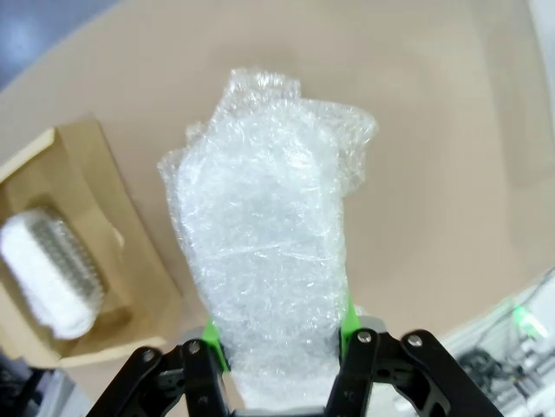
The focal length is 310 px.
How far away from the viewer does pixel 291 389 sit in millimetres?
126

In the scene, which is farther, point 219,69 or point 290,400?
point 219,69

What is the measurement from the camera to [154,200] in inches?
13.30

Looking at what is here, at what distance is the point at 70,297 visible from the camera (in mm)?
284

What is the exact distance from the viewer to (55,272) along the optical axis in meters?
0.275

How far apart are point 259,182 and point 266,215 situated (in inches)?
0.40

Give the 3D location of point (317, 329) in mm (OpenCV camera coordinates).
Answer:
(13, 42, 110)

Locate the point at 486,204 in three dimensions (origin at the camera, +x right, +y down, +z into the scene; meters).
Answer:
(0.285, -0.013, 0.376)

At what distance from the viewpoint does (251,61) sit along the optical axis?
30.0cm

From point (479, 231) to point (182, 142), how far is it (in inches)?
15.97

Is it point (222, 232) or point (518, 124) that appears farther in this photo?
point (518, 124)

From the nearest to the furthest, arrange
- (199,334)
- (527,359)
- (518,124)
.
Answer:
(199,334) → (518,124) → (527,359)

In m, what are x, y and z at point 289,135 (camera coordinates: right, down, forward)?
(0.002, -0.023, 0.091)

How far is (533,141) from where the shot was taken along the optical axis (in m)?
0.351

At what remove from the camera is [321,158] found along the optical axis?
9.3 cm

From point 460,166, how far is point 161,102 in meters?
0.364

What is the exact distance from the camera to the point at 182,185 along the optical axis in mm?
94

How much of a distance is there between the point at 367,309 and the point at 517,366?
0.766m

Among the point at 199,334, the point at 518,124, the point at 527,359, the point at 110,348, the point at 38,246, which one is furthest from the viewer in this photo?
the point at 527,359

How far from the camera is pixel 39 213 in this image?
0.296 m

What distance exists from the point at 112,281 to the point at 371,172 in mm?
349

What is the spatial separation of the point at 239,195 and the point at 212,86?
9.95 inches
